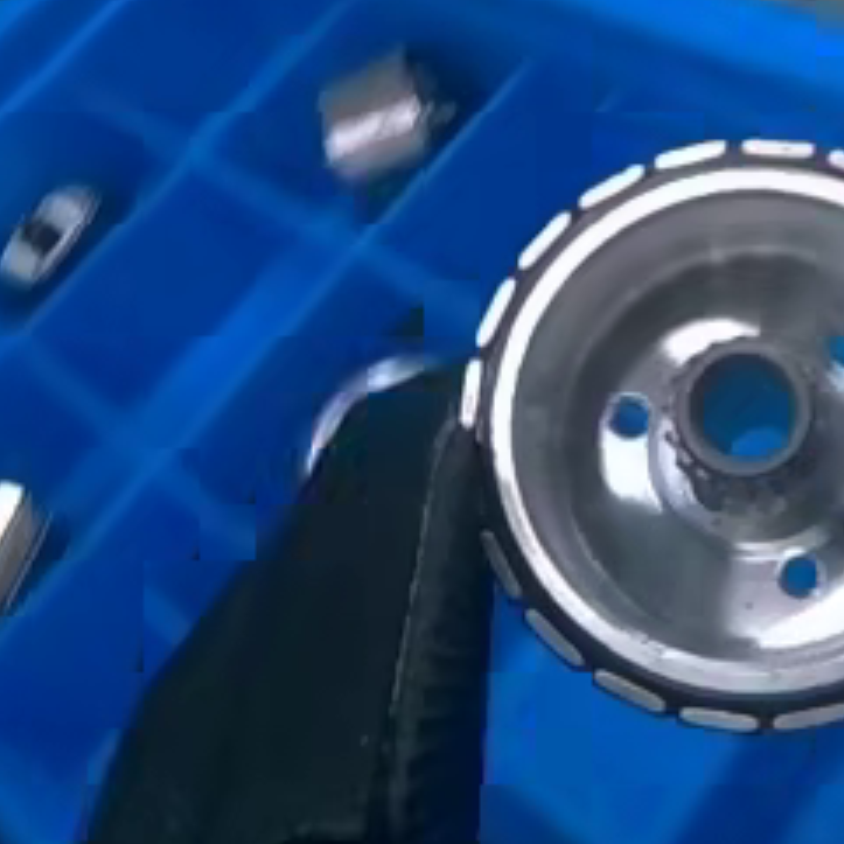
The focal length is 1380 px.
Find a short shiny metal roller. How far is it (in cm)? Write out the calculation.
Position in the image: (681, 551)
Endpoints: (715, 143), (812, 724)
Apparent size = sqrt((812 - 715)^2 + (724 - 143)^2) = 589 px
Actual size ≈ 4.0 cm
Distance = focal length * actual size / apparent size = 1380 * 4.0 / 589 = 9.4 cm
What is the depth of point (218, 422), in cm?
24.3
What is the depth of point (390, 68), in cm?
30.3
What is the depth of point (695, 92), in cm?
25.2
